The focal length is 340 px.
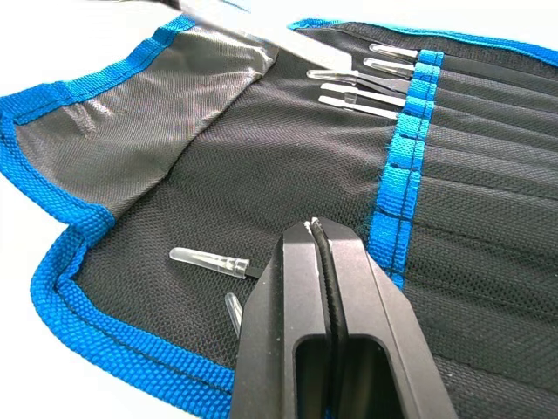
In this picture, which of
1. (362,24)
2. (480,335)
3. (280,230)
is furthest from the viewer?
(362,24)

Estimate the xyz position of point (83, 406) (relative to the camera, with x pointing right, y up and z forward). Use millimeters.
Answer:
(-47, -48, 80)

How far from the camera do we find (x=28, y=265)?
10.6 cm

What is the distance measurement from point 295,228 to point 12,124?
0.363 ft

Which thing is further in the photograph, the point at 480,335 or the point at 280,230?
the point at 280,230

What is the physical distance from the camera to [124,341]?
82 mm

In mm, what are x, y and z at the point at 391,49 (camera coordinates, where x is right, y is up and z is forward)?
(62, 87, 185)

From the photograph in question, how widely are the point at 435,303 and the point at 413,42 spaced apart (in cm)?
16.0

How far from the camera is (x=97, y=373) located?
84mm

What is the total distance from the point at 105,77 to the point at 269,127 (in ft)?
0.27

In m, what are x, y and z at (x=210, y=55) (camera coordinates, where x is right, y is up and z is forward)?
(-0.036, 0.079, 0.176)

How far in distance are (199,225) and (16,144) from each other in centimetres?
7.2

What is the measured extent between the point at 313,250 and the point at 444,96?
0.394 ft

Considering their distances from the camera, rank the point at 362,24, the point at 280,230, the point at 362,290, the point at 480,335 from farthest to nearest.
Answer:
the point at 362,24
the point at 280,230
the point at 480,335
the point at 362,290

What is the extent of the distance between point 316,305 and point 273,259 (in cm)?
2.5

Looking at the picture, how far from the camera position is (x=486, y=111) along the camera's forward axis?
151 mm

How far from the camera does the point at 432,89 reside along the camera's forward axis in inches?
6.29

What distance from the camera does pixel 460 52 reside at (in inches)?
7.21

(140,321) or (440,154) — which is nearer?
(140,321)

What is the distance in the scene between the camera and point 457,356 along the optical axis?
83mm

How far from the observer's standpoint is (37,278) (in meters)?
0.09

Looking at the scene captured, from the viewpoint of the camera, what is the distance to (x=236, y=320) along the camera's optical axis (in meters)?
0.09

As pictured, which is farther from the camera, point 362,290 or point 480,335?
point 480,335
